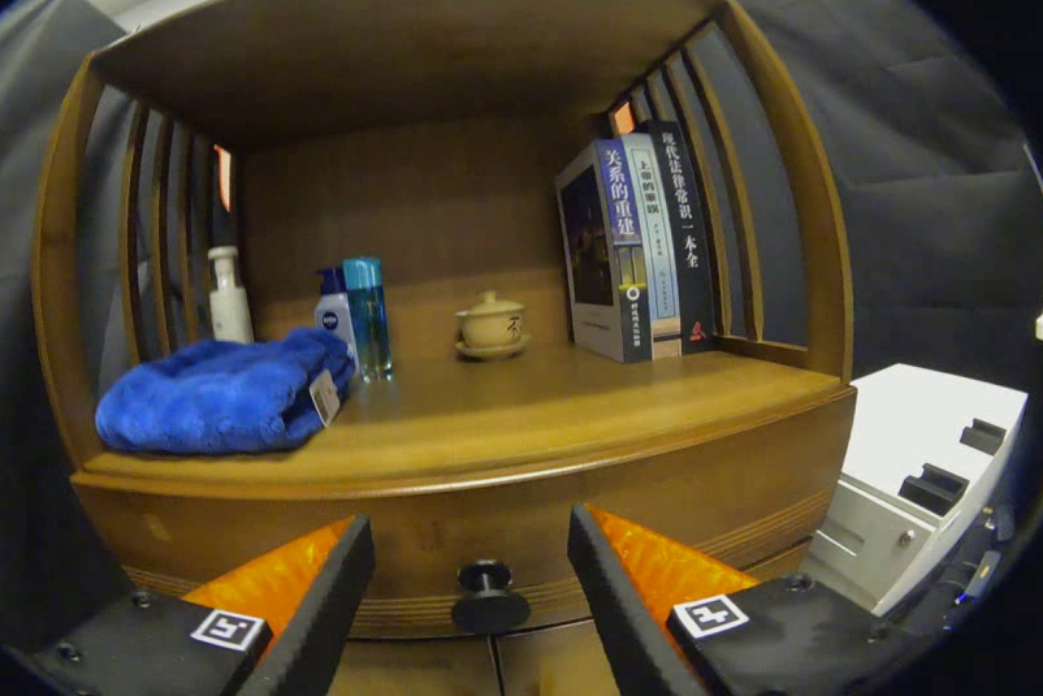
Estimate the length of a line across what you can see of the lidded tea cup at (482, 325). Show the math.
Physical span ≈ 7.6 cm
Endpoints: (458, 325), (524, 325)
Span in pixels = 524 - 458 = 66 px
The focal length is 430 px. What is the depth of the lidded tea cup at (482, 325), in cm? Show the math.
Depth = focal length · physical span / span in pixels = 430 · 7.6 / 66 = 49.5 cm
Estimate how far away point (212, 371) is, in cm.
28.6
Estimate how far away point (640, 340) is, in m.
0.38
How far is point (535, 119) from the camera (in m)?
0.53
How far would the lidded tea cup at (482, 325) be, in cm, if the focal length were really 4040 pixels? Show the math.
Depth = focal length · physical span / span in pixels = 4040 · 7.6 / 66 = 465.2 cm
